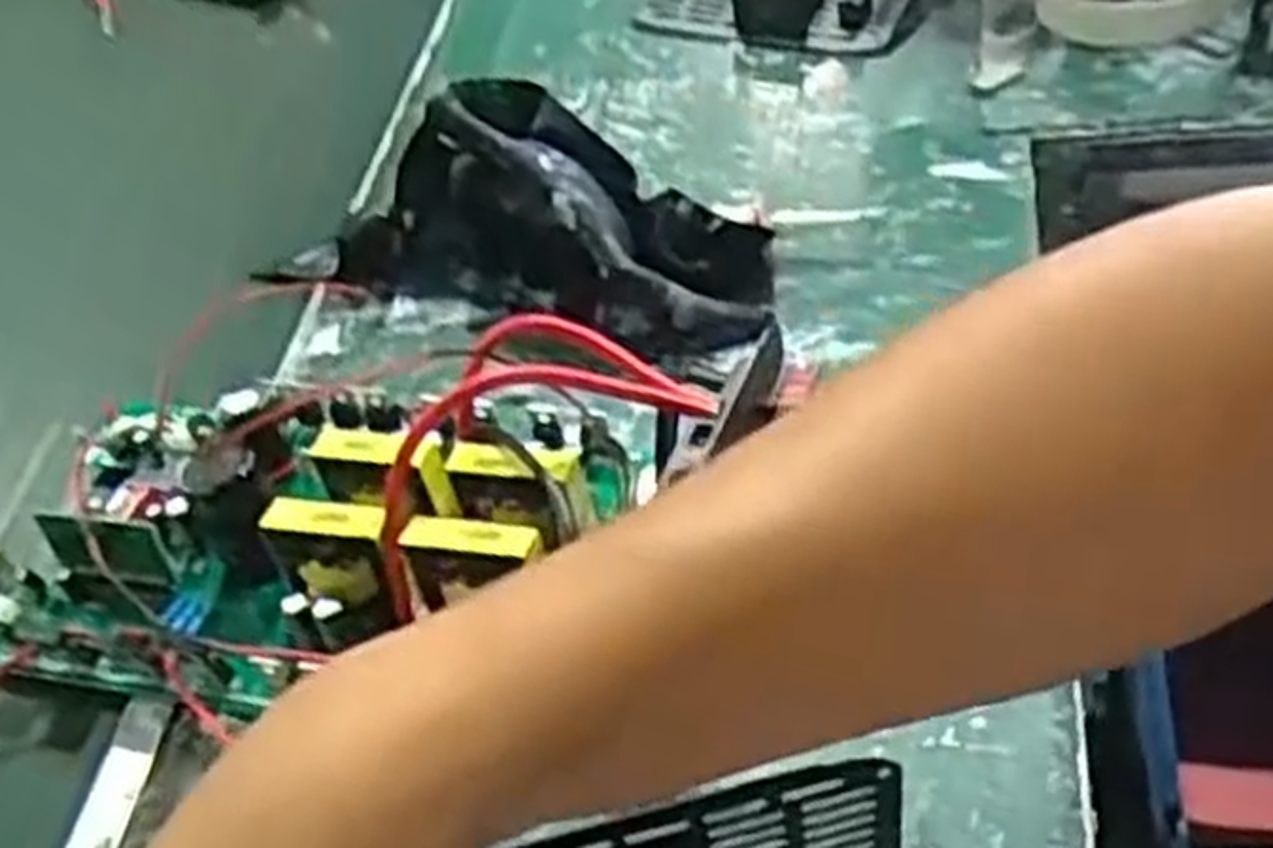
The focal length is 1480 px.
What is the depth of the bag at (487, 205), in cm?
56.9
